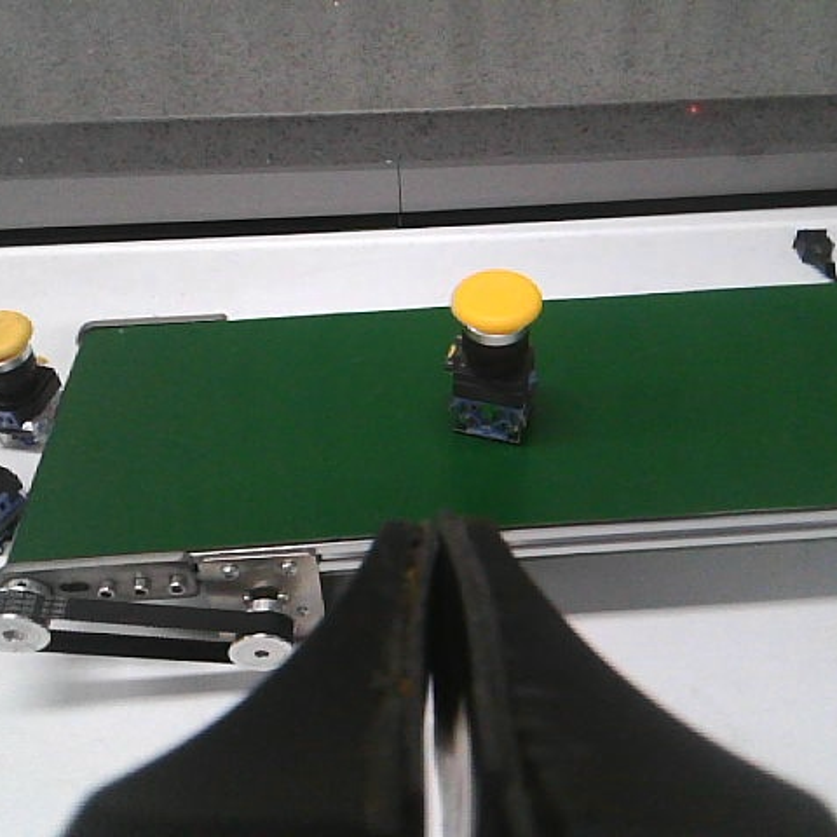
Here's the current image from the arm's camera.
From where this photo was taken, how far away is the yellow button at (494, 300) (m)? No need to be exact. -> It's 0.35 m away.
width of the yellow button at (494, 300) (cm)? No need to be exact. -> About 4 cm, judging by the image.
